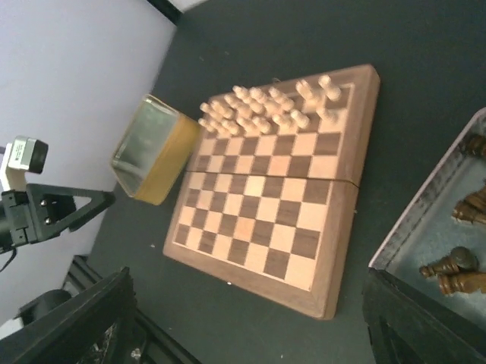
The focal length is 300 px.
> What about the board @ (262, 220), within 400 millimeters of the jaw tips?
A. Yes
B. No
A
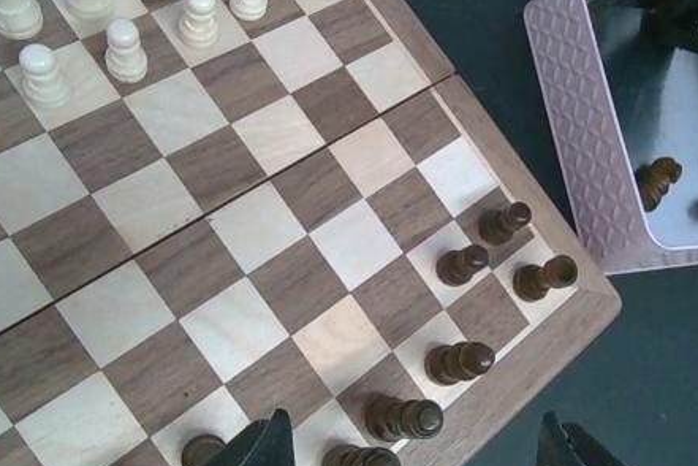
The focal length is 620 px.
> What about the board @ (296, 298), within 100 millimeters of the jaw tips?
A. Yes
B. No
B
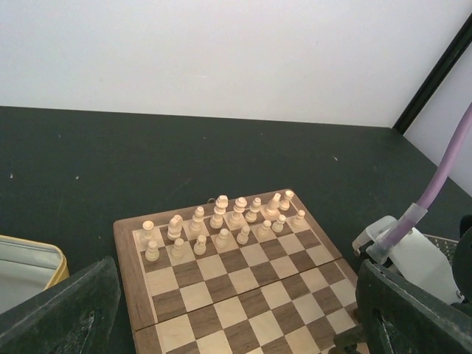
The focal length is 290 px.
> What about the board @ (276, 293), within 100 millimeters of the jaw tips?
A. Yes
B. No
B
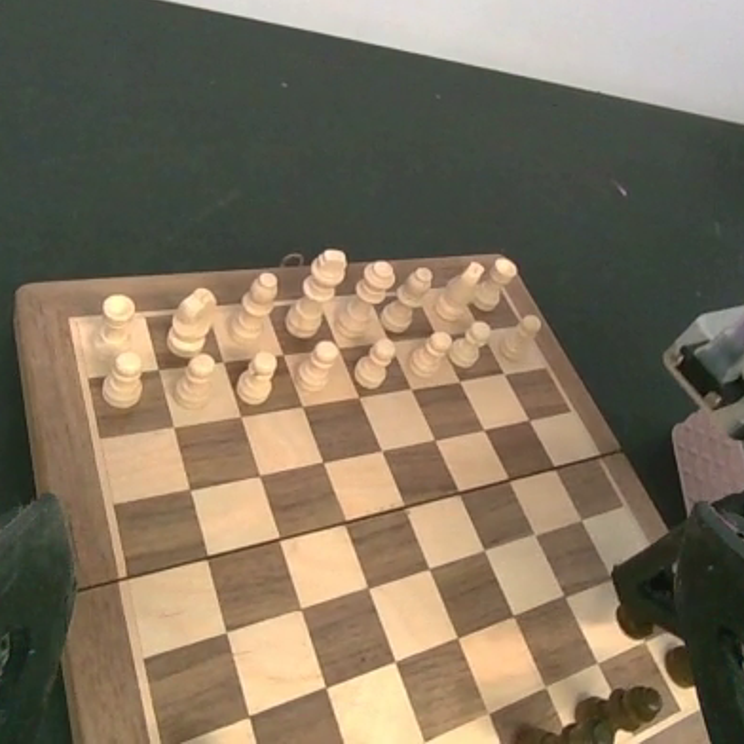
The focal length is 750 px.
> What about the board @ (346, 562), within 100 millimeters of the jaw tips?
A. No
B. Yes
A
